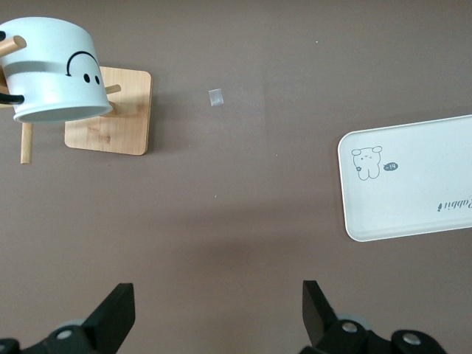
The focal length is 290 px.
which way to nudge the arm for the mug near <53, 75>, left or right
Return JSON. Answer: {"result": "left"}
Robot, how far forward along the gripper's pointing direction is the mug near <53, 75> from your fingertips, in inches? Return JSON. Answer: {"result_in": 4.8}
